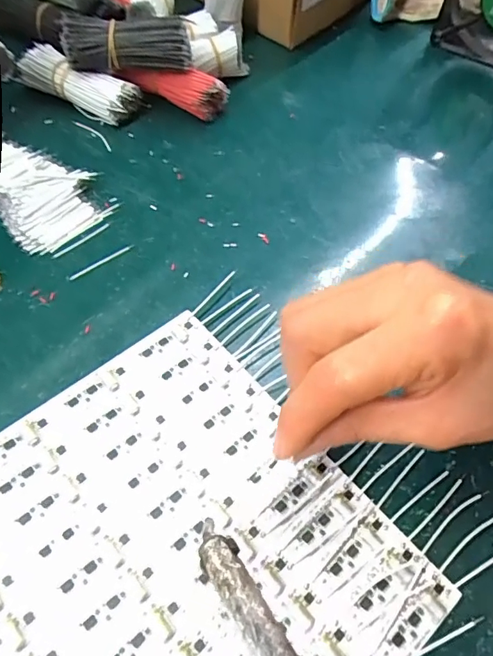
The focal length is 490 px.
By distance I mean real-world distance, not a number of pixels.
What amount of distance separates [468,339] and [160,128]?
316mm

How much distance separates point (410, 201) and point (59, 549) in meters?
0.31

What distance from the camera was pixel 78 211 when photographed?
0.33 meters

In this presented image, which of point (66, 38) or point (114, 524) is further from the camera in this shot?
point (66, 38)

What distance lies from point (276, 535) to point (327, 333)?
104 millimetres

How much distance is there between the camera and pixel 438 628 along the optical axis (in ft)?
0.70

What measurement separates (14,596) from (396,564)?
0.543ft

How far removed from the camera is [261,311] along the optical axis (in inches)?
11.65

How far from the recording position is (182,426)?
25.3 centimetres

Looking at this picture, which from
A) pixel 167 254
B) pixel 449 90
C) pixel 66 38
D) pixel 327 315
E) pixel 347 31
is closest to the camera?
pixel 327 315

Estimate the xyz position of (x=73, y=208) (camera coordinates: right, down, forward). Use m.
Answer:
(-0.114, -0.079, 0.328)

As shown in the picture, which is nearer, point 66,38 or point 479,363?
point 479,363

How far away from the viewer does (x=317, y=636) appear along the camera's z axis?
0.677ft

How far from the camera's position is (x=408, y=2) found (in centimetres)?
49.5

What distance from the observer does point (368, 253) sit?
332 mm

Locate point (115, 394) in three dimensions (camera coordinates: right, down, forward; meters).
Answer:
(-0.069, 0.035, 0.259)

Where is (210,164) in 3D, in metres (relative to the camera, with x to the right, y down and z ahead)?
(-0.027, -0.123, 0.373)

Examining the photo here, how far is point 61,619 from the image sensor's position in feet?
0.67

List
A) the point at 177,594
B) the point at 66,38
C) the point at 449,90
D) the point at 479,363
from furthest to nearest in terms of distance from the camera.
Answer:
the point at 449,90
the point at 66,38
the point at 177,594
the point at 479,363

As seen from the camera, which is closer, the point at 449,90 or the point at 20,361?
the point at 20,361

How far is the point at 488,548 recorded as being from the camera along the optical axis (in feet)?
0.76

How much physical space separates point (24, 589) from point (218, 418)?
4.43 inches

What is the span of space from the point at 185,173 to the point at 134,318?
0.432 ft
